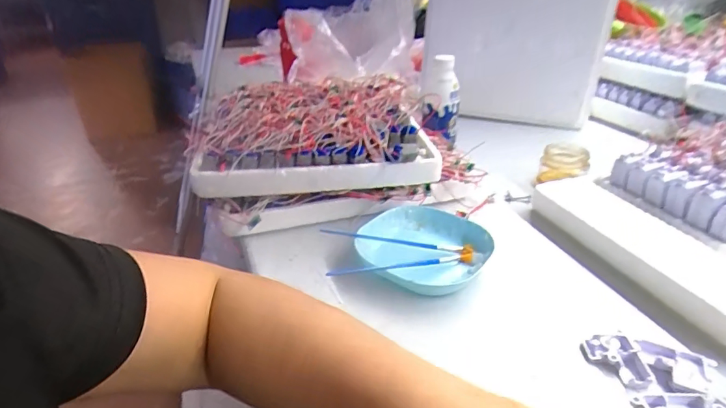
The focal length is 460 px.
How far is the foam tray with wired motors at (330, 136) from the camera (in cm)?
64.6
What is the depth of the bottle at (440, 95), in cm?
75.9
